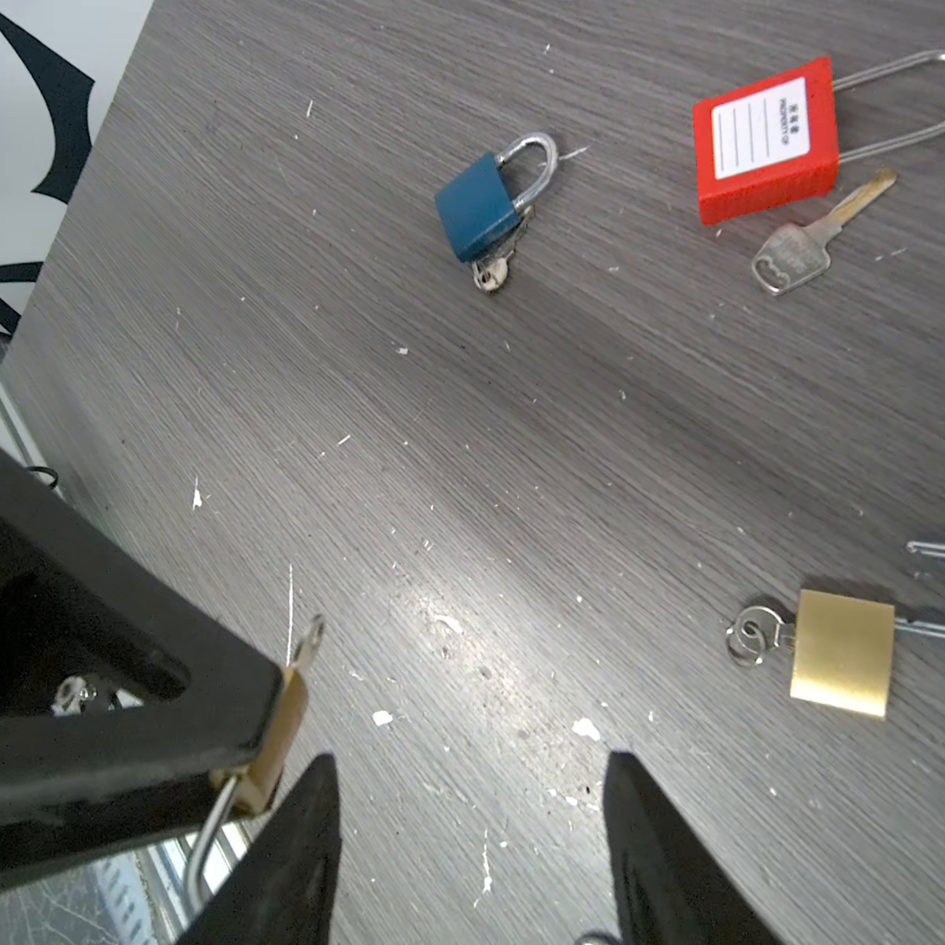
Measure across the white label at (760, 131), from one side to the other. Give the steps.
True size ≈ 2.7 cm
Edge pixels: (750, 95), (770, 164)
Apparent size = √((770 - 750)² + (164 - 95)²) = 72 px
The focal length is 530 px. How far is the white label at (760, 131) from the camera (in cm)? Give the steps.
Depth = focal length × true size / apparent size = 530 × 2.7 / 72 = 19.9 cm
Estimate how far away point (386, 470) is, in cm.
28.3
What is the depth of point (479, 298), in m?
0.27
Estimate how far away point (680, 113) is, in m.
0.23
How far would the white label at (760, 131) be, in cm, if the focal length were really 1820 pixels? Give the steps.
Depth = focal length × true size / apparent size = 1820 × 2.7 / 72 = 68.2 cm
